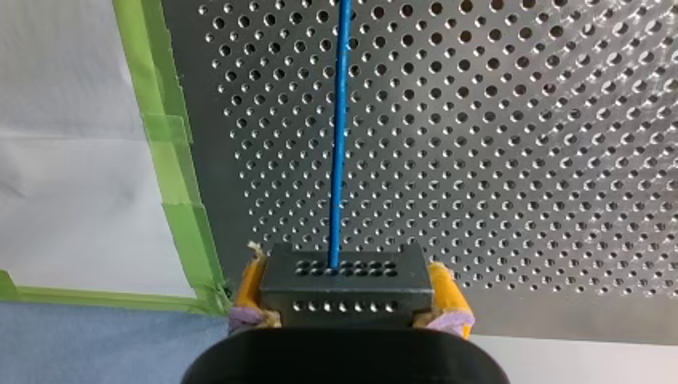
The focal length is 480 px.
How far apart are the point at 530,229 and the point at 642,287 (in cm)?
11.7

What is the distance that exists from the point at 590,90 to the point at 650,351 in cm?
28.3

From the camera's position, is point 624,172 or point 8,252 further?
point 8,252

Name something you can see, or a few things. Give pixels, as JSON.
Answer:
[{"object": "connector", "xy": [344, 277]}]

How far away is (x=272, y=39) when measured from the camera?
36.4 centimetres

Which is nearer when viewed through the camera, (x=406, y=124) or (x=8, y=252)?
(x=406, y=124)

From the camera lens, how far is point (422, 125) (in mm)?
381

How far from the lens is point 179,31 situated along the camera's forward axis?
37.2cm

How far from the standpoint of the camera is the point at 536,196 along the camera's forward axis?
0.40 m

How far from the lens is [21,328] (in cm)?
63.8

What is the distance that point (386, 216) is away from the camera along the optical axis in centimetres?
43.5

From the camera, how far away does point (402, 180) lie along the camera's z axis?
41.1 centimetres

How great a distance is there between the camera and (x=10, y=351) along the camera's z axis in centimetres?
64.9

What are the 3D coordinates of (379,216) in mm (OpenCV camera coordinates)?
(35, 10, 436)

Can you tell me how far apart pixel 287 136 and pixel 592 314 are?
12.94 inches

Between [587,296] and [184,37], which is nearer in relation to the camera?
[184,37]

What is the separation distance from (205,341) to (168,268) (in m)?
0.15

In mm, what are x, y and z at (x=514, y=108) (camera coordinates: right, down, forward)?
(129, -73, 361)
